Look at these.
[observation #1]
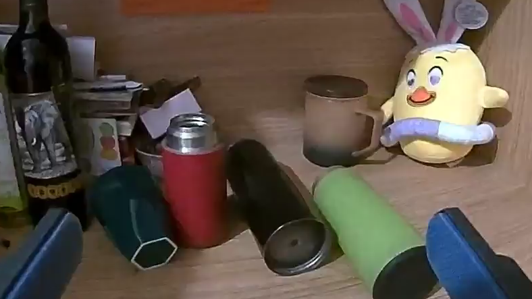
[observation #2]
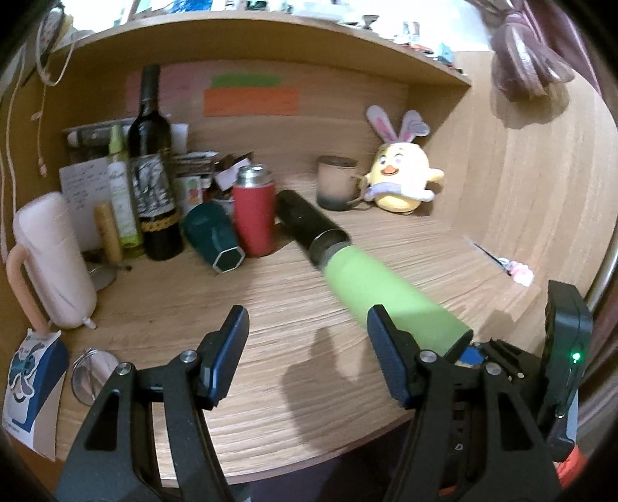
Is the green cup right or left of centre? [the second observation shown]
left
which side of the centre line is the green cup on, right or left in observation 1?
right
